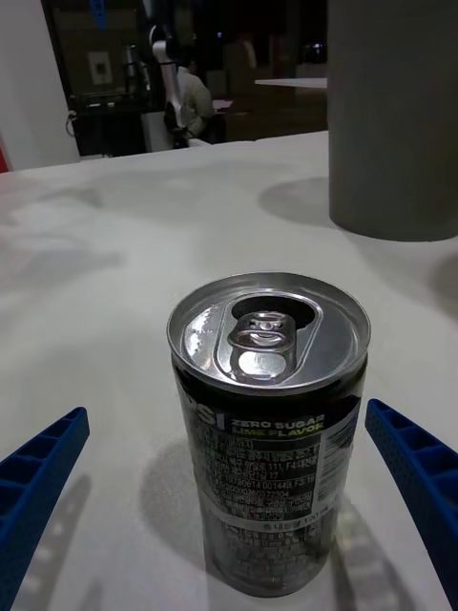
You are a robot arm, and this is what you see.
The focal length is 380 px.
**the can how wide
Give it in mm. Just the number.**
44

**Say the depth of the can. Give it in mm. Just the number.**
77

